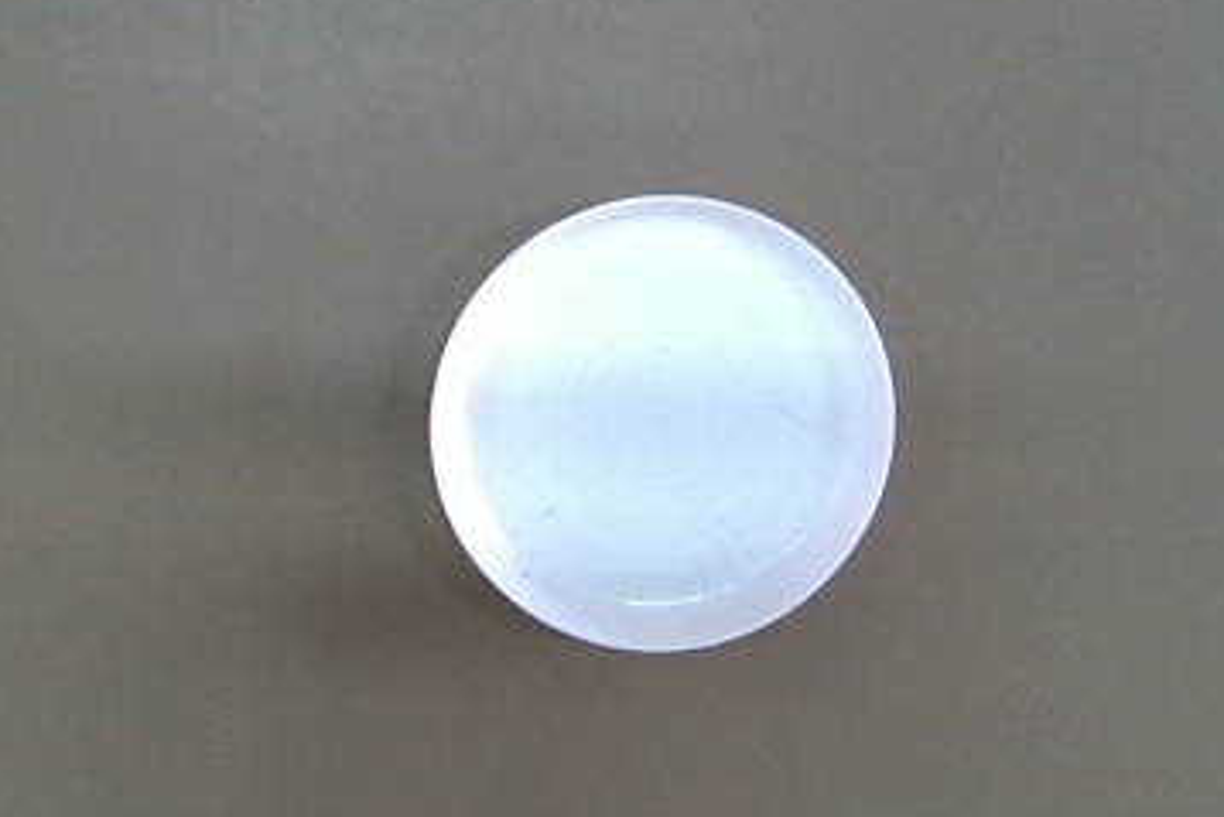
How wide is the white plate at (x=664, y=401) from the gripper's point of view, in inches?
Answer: About 7.3 inches.
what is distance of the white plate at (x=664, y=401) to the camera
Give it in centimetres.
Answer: About 54.3 centimetres.
